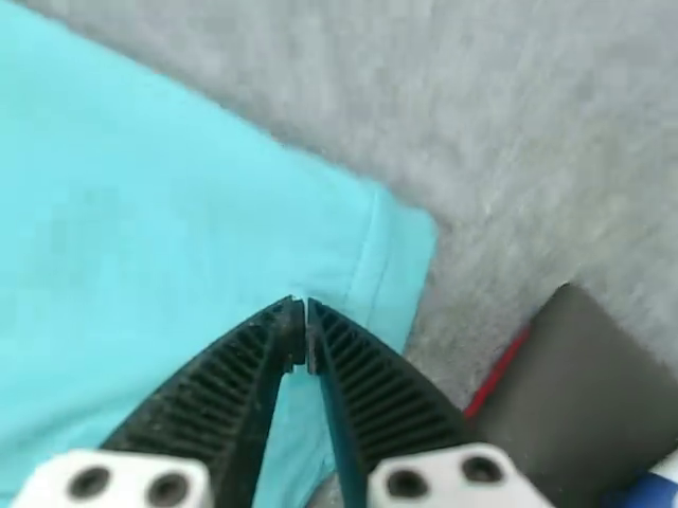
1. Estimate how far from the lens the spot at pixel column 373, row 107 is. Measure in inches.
About 5.4 inches.
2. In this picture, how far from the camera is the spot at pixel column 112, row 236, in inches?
About 5.1 inches.
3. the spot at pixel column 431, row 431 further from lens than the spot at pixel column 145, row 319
No.
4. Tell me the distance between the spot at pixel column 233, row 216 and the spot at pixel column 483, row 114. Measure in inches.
About 3.1 inches.
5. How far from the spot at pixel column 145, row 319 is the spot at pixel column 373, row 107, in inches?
About 3.4 inches.
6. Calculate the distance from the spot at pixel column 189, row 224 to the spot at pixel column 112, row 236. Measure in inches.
About 0.8 inches.
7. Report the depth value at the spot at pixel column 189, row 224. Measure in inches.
About 5.2 inches.
